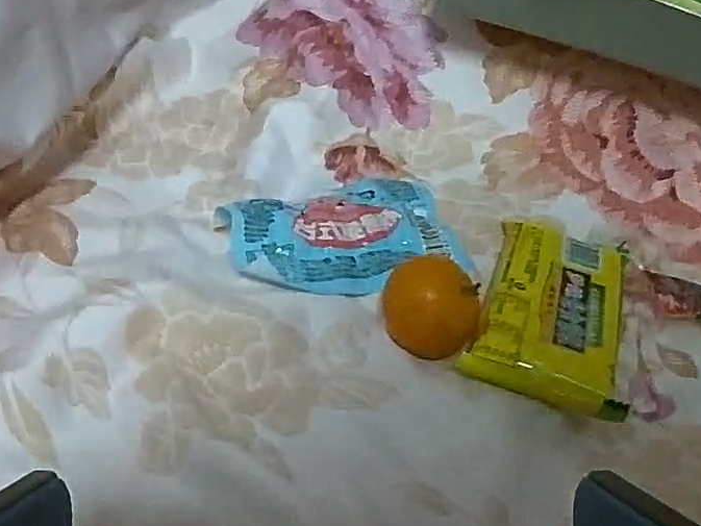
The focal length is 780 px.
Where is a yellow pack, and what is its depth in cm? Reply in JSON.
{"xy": [554, 319], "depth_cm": 27.2}
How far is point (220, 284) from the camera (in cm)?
27.2
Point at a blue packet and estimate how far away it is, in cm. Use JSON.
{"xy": [330, 241], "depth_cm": 29.3}
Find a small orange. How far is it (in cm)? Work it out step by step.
Pixel: (429, 305)
Endpoints: (393, 269), (466, 347)
Size in pixels = sqrt((466 - 393)^2 + (347 - 269)^2) = 107 px
Actual size: about 3.7 cm
Depth = focal length * actual size / size in pixels = 780 * 3.7 / 107 = 27.0 cm
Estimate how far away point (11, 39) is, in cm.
25.6
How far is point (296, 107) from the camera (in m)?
0.355
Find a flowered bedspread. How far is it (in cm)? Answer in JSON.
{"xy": [210, 407], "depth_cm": 23.1}
